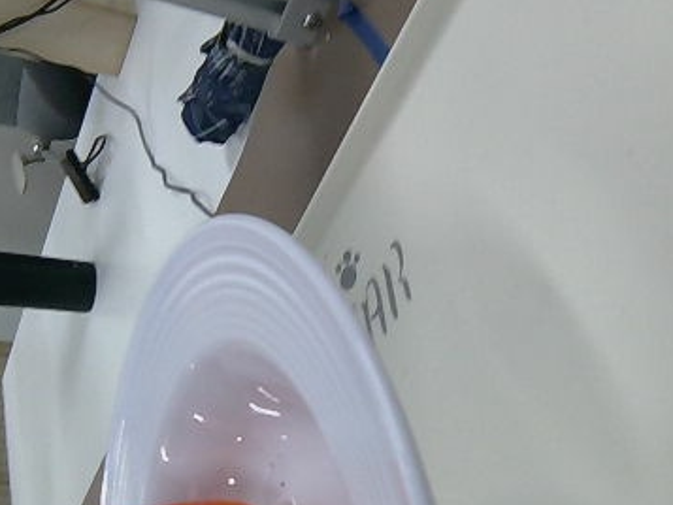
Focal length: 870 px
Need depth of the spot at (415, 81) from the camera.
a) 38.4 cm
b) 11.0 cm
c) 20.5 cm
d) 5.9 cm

a)

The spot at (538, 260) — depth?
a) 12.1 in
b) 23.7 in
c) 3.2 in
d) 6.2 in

a)

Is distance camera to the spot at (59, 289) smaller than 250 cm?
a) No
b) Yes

b)

